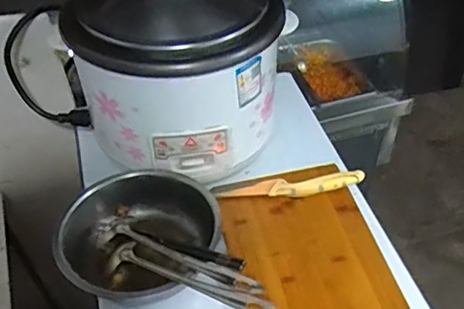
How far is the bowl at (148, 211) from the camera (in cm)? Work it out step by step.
Edges: (55, 236), (220, 236)
Actual size ≈ 21.9 cm
Size in the image = 220 − 55 = 165 px
Focal length ≈ 540 px
Depth = focal length × actual size ÷ size in the image = 540 × 21.9 ÷ 165 = 71.7 cm
